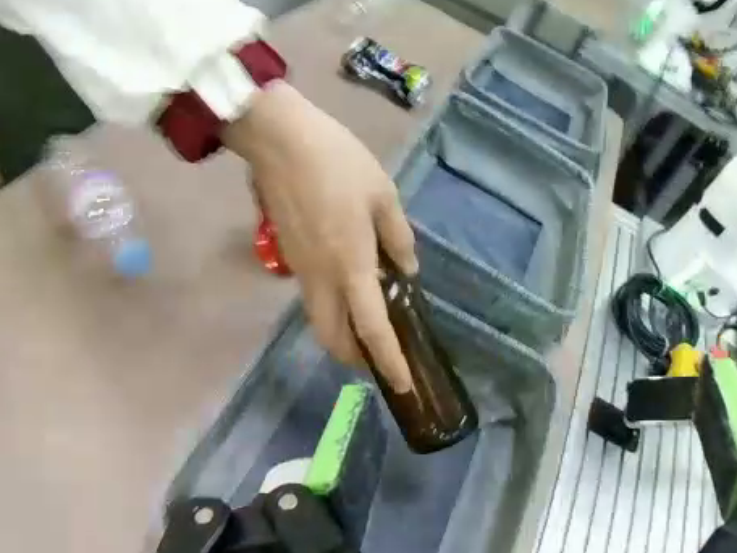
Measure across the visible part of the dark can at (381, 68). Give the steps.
Real size ≈ 12.5 cm
Edge pixels: (348, 51), (424, 91)
Size in pixels = √((424 − 348)² + (91 − 51)²) = 86 px
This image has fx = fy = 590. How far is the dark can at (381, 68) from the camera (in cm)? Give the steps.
Depth = focal length × real size ÷ size in pixels = 590 × 12.5 ÷ 86 = 85.8 cm
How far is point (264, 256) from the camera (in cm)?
53.5
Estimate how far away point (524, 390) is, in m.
0.50
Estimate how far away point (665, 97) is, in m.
1.84
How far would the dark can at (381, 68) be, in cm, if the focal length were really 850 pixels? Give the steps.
Depth = focal length × real size ÷ size in pixels = 850 × 12.5 ÷ 86 = 123.5 cm
